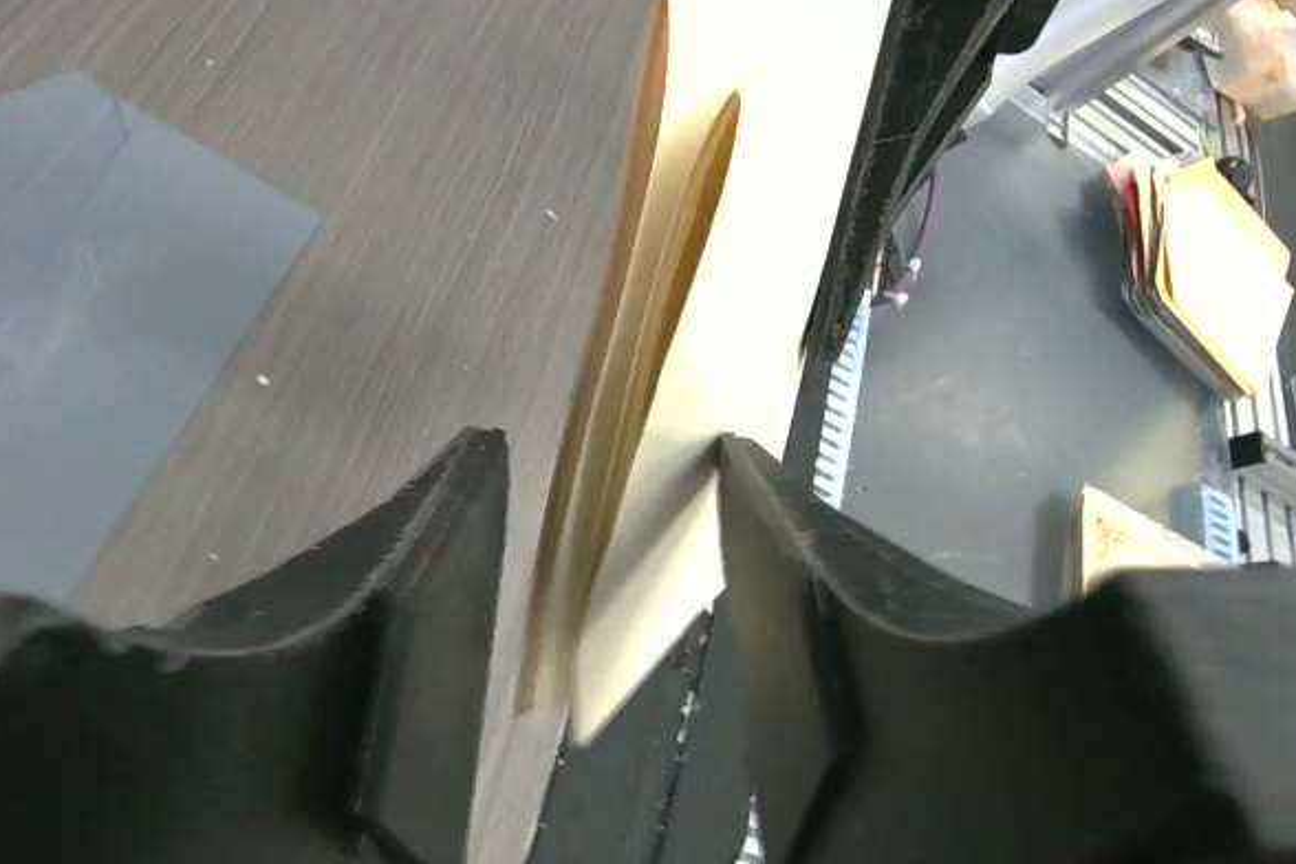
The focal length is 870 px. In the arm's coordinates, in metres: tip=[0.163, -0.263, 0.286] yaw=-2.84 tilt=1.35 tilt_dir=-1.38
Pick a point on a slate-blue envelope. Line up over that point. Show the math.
Slate-blue envelope: at (73, 336)
Going straight down, the gripper lands at: (608, 445)
Offset right in the picture ≈ -0.130 m
Offset up in the picture ≈ 0.112 m
Picture right, in the arm's axes = (cos(yaw), sin(yaw)) = (cos(-2.84), sin(-2.84)) = (-0.955, -0.297)
Picture up, in the arm's axes = (-sin(yaw), cos(yaw)) = (0.297, -0.955)
Move = offset right × picture right + offset up × picture up = -0.130 × (-0.955, -0.297) + 0.112 × (0.297, -0.955) = (0.157, -0.068) m
Target = tip + move = (0.163, -0.263) + (0.157, -0.068) = (0.320, -0.331) m
Length of the move = √(0.157² + (-0.068)²) = 0.171 m
Lined up before the move (within 0.02 m)? 0.171 ≥ 0.02, so no
